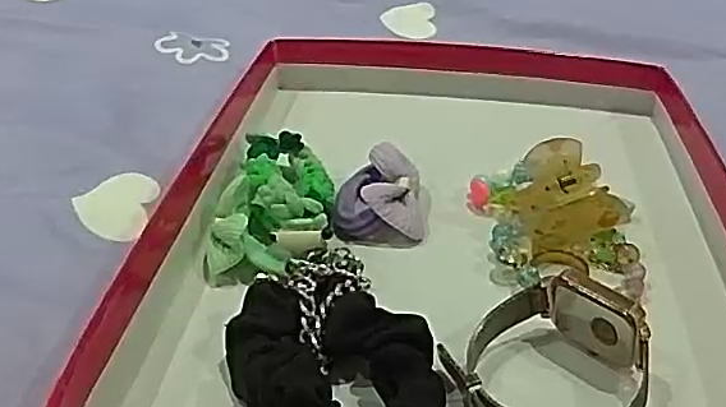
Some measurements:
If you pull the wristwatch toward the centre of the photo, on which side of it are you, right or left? left
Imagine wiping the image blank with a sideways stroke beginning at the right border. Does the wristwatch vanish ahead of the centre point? yes
